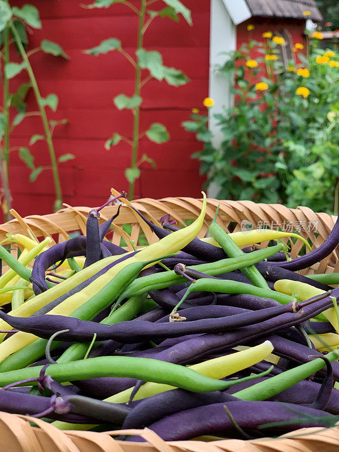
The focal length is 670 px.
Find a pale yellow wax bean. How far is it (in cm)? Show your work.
Pixel: (204, 367)
Edge pixels: (52, 424), (272, 347)
Size in the image = sqrt((272 - 52)^2 + (424 - 347)^2) = 233 px
True size ≈ 12.1 cm
Depth = focal length * true size / size in the image = 670 * 12.1 / 233 = 34.8 cm
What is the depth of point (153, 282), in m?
0.38
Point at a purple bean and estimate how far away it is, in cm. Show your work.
Pixel: (242, 417)
Edge pixels: (128, 439), (333, 416)
Size in the image = sqrt((333 - 128)^2 + (439 - 416)^2) = 206 px
True size ≈ 10.3 cm
Depth = focal length * true size / size in the image = 670 * 10.3 / 206 = 33.5 cm
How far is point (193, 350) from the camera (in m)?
0.35
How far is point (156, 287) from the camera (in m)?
0.39
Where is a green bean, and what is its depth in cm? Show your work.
Pixel: (203, 268)
Edge pixels: (120, 295), (282, 248)
Size in the image = sqrt((282 - 120)^2 + (295 - 248)^2) = 169 px
True size ≈ 10.1 cm
Depth = focal length * true size / size in the image = 670 * 10.1 / 169 = 40.0 cm
